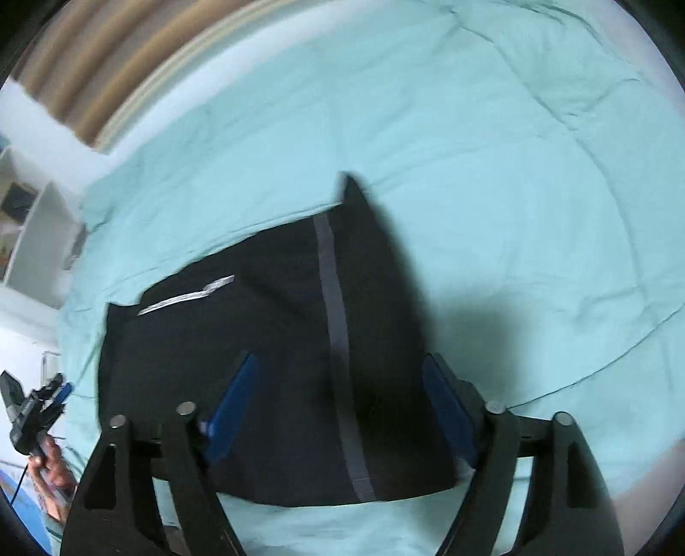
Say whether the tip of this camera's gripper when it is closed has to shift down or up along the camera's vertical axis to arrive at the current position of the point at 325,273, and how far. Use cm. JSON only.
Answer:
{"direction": "up", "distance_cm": 4.8}

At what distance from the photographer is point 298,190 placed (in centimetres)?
36.6

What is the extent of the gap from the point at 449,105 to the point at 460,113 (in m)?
0.025

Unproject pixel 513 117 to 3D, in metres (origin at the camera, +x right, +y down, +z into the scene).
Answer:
(0.240, -0.235, 0.255)

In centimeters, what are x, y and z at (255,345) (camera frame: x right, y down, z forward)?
(-9.0, 6.2, 26.1)

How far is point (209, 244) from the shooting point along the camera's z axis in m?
0.400

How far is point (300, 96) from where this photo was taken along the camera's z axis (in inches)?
18.47

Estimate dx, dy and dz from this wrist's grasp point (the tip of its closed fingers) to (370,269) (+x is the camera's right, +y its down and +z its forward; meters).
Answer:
(0.028, -0.053, 0.137)

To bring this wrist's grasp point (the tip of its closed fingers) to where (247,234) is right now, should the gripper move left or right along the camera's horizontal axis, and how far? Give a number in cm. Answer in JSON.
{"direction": "left", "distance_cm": 14.1}

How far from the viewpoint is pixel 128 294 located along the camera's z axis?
47.0cm

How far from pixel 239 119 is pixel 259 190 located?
1.017ft

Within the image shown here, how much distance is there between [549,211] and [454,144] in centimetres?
15.1

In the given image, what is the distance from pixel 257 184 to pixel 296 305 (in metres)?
0.257

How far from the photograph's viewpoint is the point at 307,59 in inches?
18.48

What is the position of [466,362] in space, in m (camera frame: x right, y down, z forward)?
(0.114, 0.071, 0.216)

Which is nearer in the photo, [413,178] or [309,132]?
[413,178]

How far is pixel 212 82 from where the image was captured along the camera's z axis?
579mm

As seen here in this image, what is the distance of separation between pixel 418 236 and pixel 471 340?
121mm

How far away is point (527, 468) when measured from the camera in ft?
0.495

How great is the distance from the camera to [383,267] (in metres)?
0.266

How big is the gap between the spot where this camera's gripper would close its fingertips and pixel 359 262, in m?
0.155

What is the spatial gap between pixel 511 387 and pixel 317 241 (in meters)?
0.257

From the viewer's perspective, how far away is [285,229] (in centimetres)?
33.1

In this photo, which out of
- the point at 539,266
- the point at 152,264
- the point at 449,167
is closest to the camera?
the point at 539,266

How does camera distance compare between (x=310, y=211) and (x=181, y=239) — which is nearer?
(x=310, y=211)

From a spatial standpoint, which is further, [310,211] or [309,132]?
[309,132]

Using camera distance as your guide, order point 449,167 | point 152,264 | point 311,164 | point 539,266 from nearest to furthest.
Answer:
point 539,266, point 449,167, point 311,164, point 152,264
